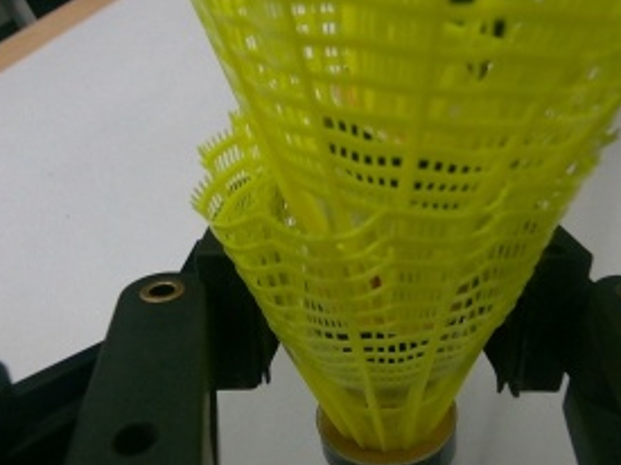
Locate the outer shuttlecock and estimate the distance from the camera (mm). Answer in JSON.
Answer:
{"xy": [355, 301], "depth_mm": 66}

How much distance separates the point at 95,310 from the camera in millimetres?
189

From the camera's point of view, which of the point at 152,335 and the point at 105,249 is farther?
the point at 105,249

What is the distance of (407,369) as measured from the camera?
74 mm

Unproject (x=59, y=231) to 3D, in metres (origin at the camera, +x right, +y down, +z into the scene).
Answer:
(-0.111, -0.001, 0.223)

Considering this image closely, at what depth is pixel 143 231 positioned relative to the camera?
21.4cm

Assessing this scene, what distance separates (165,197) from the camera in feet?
0.74

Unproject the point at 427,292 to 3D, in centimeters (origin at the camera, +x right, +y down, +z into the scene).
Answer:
(1.6, 0.8, 6.5)

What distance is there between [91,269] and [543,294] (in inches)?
7.02

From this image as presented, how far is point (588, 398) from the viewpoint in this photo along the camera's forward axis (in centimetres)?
7.5

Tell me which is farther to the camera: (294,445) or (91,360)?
(294,445)

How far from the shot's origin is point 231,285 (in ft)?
0.28

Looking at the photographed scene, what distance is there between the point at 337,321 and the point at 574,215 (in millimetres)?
149

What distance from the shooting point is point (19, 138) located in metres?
0.28

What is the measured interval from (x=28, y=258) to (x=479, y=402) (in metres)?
0.19

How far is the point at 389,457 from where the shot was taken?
3.29 inches

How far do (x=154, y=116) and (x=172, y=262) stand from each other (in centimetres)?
11.3

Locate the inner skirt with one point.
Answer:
[445, 73]

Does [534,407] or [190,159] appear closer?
[534,407]
